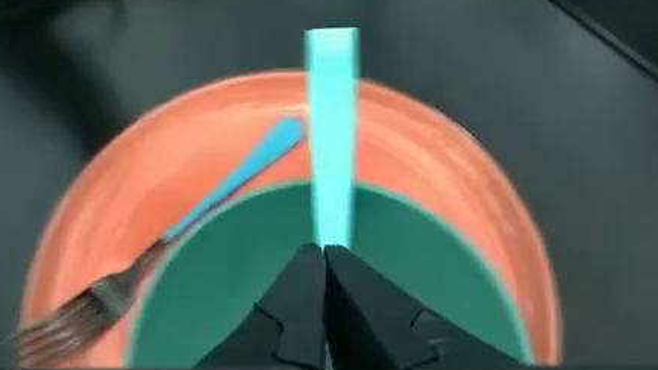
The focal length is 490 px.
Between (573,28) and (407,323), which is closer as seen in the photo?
(407,323)

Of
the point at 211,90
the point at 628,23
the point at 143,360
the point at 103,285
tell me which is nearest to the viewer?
the point at 143,360

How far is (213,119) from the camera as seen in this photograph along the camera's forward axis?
0.301 meters

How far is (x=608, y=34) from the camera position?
345mm

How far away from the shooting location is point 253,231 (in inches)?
8.23

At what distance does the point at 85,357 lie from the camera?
0.228 meters

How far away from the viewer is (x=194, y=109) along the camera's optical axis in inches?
11.86

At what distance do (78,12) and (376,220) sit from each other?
0.306m

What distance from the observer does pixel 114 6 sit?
1.204 feet

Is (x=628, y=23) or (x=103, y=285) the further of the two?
(x=628, y=23)

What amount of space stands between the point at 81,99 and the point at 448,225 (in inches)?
10.38

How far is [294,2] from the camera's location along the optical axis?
366 millimetres

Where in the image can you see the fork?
[184,225]

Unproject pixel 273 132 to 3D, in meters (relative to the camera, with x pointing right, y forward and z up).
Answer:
(-0.035, 0.299, 0.032)

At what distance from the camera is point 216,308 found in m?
0.203

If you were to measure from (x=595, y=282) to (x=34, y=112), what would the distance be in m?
0.360

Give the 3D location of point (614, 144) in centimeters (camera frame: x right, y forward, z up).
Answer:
(16.8, 30.7, 2.4)

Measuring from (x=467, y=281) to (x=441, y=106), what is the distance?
151 millimetres
